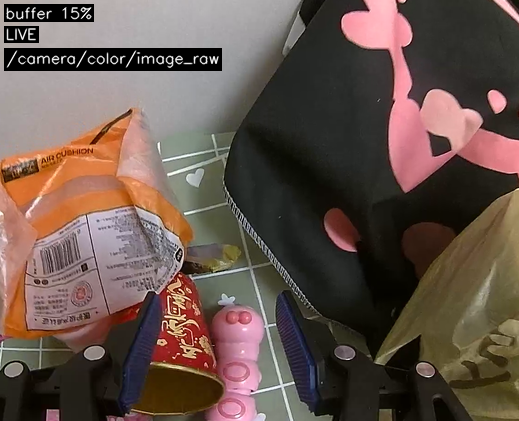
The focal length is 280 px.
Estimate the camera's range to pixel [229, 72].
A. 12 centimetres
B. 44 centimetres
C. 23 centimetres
C
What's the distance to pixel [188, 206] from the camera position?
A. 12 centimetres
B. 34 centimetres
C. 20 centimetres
C
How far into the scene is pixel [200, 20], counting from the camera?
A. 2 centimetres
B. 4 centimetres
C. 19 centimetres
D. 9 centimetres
C
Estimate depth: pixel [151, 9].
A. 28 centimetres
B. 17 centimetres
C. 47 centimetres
B
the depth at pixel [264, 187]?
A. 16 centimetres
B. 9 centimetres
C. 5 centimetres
A
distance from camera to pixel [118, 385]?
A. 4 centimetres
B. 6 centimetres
B
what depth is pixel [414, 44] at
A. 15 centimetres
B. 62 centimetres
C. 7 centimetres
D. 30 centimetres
A
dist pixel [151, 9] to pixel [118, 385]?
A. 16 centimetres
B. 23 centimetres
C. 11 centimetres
B
